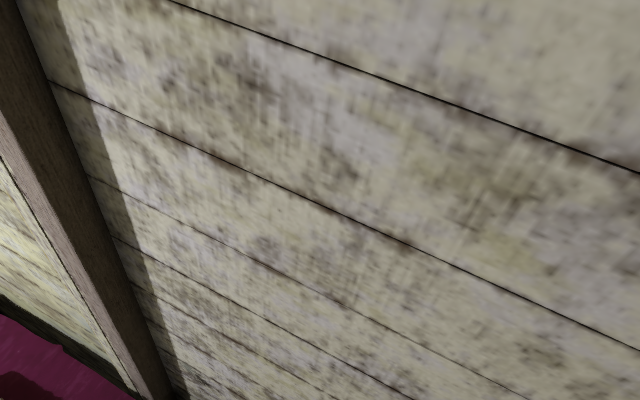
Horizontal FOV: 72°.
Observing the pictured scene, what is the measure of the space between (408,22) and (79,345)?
5.624 feet

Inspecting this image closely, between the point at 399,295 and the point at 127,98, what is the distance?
414mm

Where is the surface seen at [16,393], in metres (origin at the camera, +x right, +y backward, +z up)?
(-0.945, -1.374, -0.603)

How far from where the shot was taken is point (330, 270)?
580 mm

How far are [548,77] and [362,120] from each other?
0.15 m

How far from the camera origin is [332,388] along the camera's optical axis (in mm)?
839

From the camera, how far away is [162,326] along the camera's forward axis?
42.92 inches

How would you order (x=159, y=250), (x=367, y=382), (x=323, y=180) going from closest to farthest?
1. (x=323, y=180)
2. (x=367, y=382)
3. (x=159, y=250)

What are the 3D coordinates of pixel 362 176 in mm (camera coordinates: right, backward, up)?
(43, -443, 24)

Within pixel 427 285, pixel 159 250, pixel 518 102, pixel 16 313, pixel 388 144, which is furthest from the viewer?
pixel 16 313

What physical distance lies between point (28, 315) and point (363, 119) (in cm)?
180.8

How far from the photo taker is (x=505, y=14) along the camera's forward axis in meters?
0.29

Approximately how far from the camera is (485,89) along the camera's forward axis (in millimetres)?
326

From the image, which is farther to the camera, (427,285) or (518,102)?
(427,285)

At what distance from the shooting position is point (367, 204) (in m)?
0.47

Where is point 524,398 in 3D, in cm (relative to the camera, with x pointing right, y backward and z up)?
(26.1, -56.4, -25.4)

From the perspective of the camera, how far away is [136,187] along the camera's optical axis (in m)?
0.68

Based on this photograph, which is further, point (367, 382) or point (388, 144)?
point (367, 382)

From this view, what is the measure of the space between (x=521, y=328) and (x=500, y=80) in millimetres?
292

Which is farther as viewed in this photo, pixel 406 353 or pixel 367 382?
pixel 367 382

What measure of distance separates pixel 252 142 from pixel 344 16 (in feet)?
0.63

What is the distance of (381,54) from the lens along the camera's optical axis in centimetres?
34.7

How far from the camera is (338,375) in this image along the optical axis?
787mm
